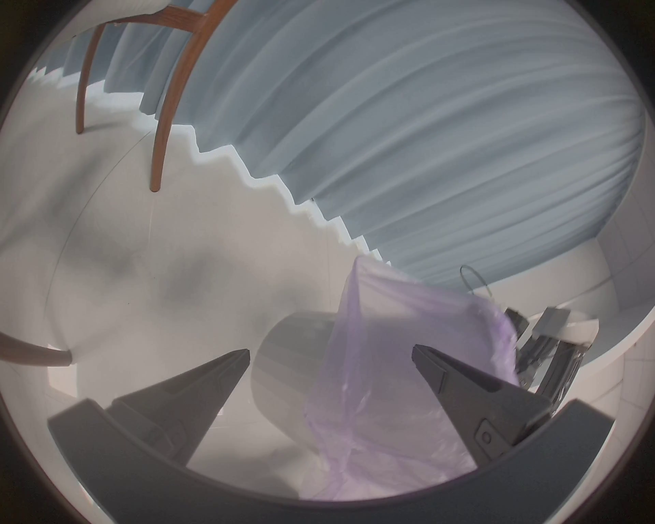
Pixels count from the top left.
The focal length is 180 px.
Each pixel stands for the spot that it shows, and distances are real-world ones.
What is the Euclidean distance between the point at x=252, y=237 and the point at x=210, y=322? -> Approximately 270 mm
I want to know how far the point at x=289, y=397 is from the camera. -> Approximately 402 mm
Along the viewing direction, how far away is the point at x=356, y=170? -> Approximately 616 mm
Give an estimate of the distance between the point at x=289, y=397 and the point at x=176, y=195. -> Approximately 618 mm
For this image, is the point at x=356, y=137 less than 210 mm away from the camera? Write 1 for yes and 0 for no. -> 0
